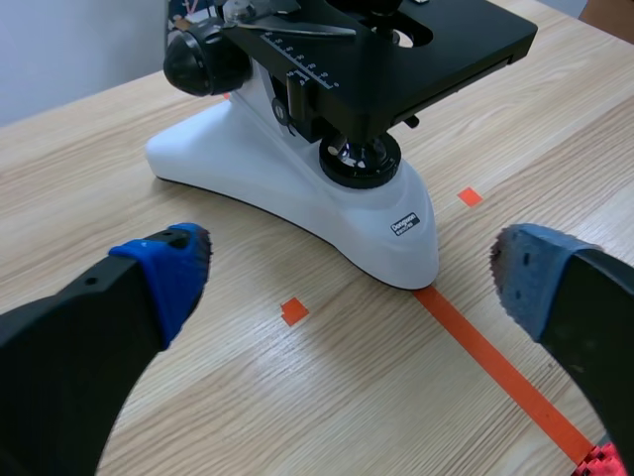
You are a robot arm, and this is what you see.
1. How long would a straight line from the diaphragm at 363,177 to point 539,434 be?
Around 22.3 cm.
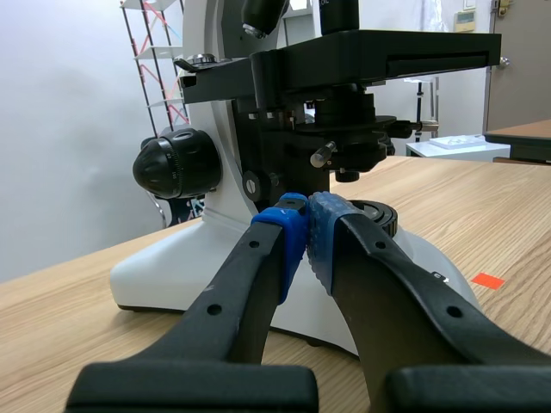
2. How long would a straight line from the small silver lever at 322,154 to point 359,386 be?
Around 13.8 cm.
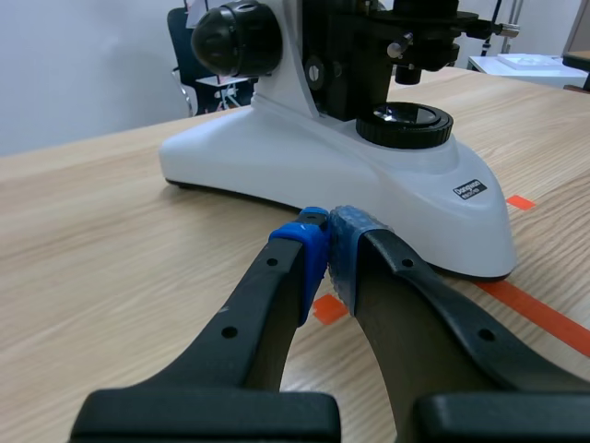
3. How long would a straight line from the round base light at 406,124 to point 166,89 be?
Around 130.4 cm.
